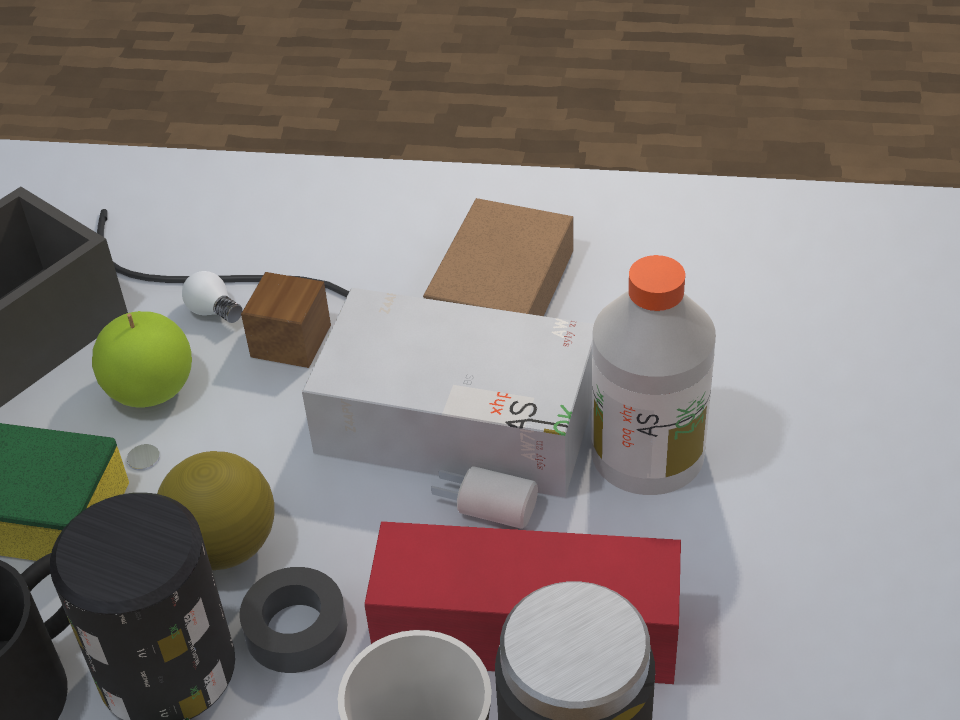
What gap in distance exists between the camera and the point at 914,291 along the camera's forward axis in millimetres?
987

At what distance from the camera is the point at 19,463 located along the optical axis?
2.827 ft

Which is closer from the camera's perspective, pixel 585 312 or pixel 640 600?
pixel 640 600

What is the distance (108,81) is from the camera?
95.24 inches

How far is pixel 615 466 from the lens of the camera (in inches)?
34.22

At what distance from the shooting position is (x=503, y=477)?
86.3 cm

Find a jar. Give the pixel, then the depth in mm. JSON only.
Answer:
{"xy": [574, 657], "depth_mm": 622}

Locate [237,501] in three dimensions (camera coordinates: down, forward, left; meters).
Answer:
(0.077, 0.812, 0.132)

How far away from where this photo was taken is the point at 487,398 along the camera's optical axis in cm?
86.0

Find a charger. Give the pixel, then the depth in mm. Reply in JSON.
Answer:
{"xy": [491, 496], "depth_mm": 854}

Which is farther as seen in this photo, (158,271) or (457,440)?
(158,271)

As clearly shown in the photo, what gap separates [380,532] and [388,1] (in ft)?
6.206

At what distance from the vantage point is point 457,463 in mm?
880

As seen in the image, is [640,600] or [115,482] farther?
[115,482]

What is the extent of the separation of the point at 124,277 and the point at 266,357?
0.138 meters

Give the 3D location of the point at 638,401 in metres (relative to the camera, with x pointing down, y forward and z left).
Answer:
(0.023, 0.821, -0.087)

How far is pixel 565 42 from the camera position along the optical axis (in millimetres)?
2438

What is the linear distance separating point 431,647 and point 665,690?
0.490 feet

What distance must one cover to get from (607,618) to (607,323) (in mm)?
227
